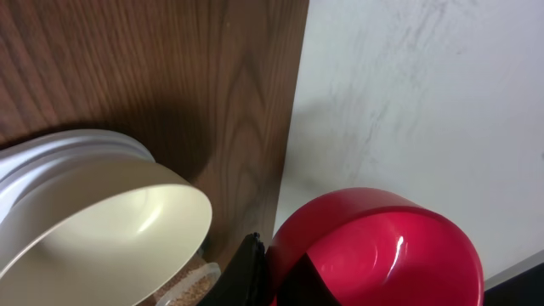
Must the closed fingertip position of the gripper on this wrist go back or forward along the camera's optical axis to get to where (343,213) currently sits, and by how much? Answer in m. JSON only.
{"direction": "back", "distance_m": 0.017}

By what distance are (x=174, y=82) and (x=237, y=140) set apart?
0.494ft

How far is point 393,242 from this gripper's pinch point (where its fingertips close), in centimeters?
4.8

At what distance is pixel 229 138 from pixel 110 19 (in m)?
0.21

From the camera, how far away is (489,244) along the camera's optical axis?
0.32m

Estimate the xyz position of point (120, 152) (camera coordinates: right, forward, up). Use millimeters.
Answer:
(-134, 239, 1)

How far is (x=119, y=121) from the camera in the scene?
0.26 m

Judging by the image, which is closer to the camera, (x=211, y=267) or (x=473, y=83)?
(x=473, y=83)

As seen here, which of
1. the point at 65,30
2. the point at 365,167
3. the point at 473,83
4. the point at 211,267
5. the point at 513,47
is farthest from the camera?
the point at 211,267

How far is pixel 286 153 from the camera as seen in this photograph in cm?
55.0

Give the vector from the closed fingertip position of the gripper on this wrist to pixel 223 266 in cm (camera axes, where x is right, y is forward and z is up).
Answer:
(-12.7, 59.3, -24.9)

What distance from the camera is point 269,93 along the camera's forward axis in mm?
397

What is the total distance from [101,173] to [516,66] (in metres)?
0.34

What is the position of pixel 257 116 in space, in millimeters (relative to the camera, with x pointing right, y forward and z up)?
(-24, 411, 56)

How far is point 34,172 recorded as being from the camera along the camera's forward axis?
0.655ft

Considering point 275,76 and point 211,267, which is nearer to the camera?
point 275,76

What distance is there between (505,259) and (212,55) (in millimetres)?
404

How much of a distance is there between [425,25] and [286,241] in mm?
276

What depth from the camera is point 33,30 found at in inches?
7.12

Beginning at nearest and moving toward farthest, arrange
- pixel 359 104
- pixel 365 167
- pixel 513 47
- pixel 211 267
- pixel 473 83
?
1. pixel 513 47
2. pixel 473 83
3. pixel 359 104
4. pixel 365 167
5. pixel 211 267

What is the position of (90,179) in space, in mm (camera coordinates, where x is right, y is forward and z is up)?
(-129, 192, -19)

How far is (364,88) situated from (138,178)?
0.913ft

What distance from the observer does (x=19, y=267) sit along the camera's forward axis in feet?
0.69

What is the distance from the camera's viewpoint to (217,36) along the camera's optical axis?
281mm

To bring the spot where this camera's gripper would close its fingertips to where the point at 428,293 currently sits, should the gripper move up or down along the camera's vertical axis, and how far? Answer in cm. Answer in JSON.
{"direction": "down", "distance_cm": 2.0}

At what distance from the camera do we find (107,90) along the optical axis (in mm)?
237
